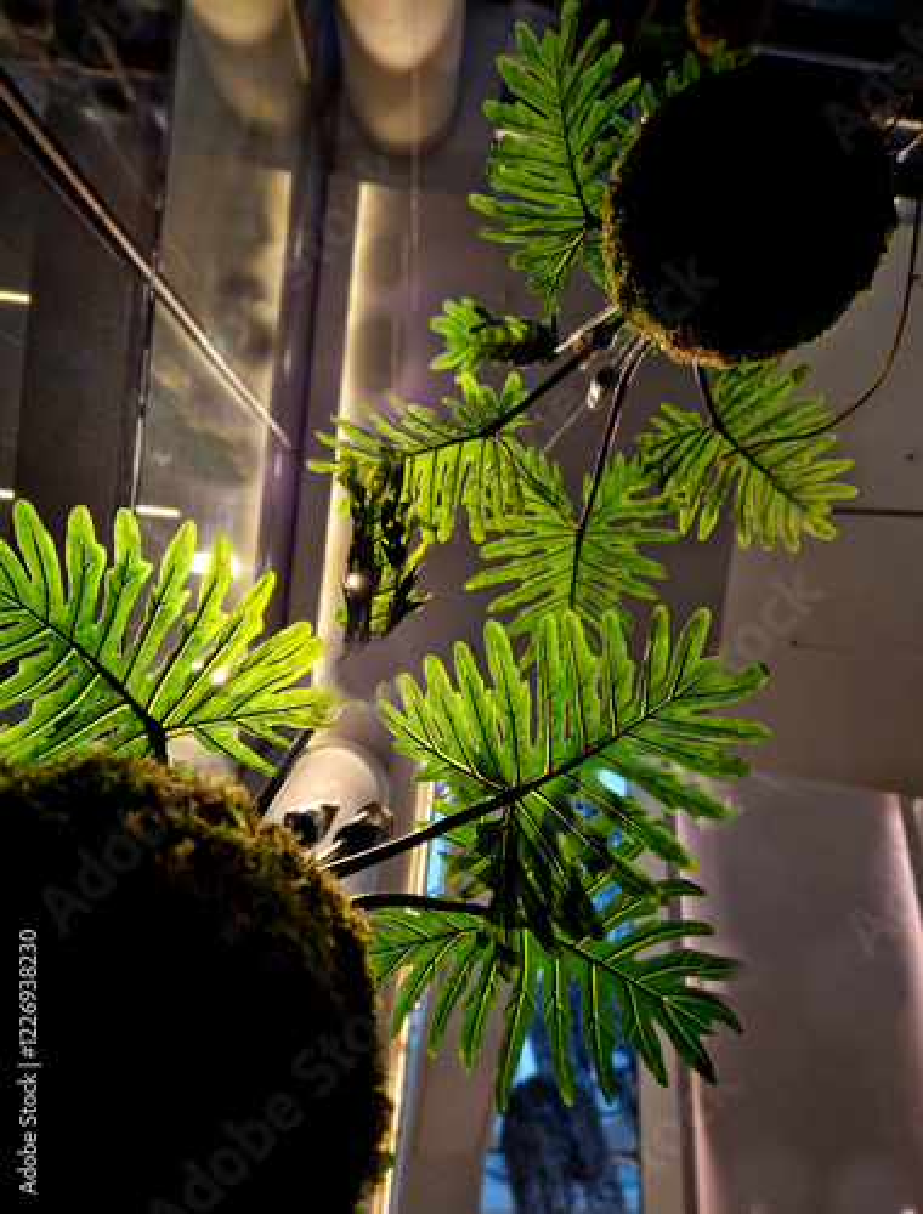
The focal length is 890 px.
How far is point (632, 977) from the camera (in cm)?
73.0
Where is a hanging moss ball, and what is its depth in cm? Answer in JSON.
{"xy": [749, 214], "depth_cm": 55.6}
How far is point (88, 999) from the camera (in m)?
0.40
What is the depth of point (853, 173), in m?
0.55
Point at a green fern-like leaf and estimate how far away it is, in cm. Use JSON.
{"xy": [569, 758], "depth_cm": 67.6}
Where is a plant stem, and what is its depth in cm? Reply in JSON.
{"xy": [426, 834], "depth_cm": 62.3}
